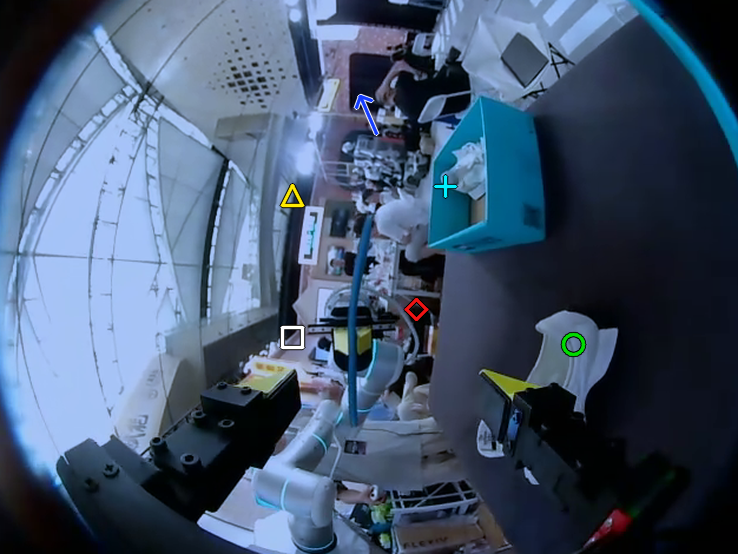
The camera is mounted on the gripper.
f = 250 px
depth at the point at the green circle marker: 0.21 m
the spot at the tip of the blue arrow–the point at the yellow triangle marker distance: 3.38 m
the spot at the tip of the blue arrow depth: 4.80 m
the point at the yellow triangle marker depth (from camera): 6.76 m
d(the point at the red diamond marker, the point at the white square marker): 4.93 m
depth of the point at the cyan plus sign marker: 0.73 m
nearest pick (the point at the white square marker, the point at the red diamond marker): The point at the red diamond marker
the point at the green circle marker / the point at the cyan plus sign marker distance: 0.63 m
